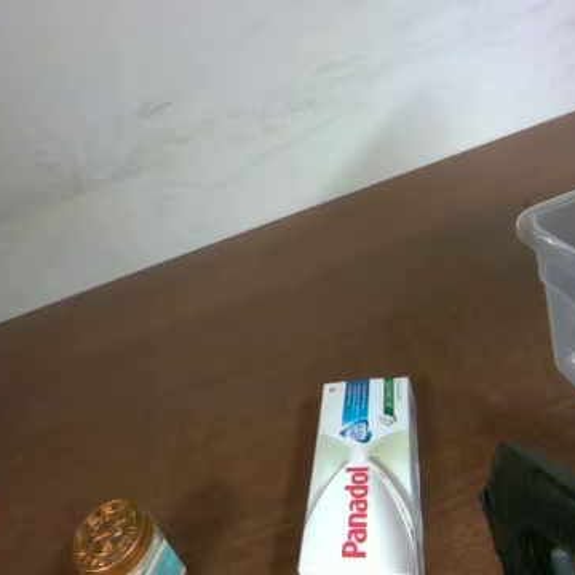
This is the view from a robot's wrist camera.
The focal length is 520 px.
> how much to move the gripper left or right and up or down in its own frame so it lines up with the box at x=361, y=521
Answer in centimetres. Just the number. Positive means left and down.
-5.6, 12.6
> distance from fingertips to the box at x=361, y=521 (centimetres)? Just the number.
16.7
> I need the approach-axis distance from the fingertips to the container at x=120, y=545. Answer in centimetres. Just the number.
8.4
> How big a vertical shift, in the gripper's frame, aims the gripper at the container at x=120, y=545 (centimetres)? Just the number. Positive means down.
13.0
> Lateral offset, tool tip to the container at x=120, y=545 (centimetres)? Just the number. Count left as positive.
5.2
